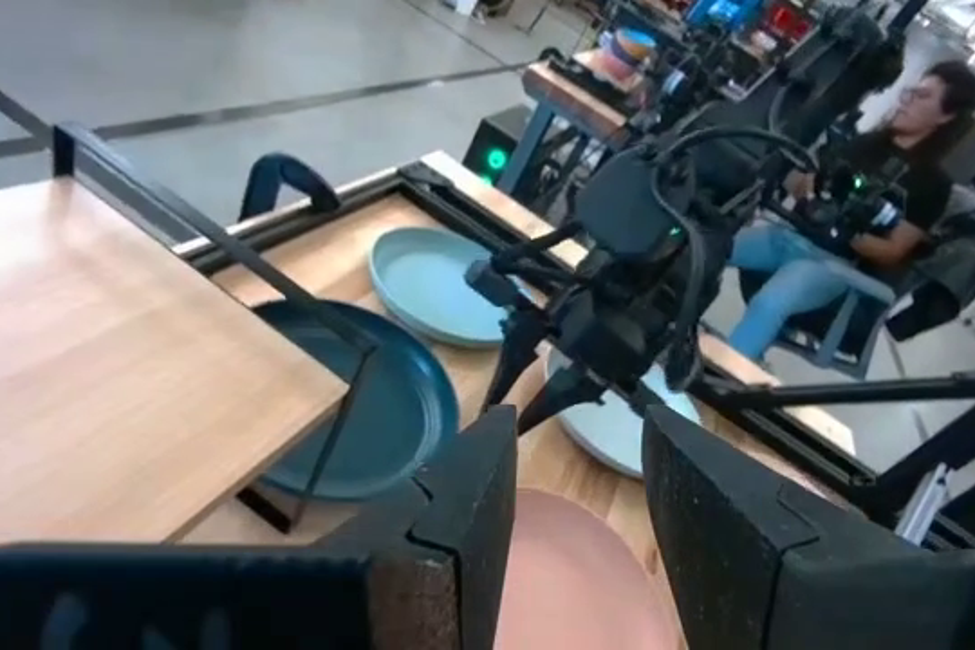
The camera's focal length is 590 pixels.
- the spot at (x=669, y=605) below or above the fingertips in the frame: below
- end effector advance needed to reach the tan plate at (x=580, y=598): 255 mm
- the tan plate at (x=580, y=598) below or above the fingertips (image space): below
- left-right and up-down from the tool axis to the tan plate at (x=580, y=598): 24 mm right, then 291 mm down
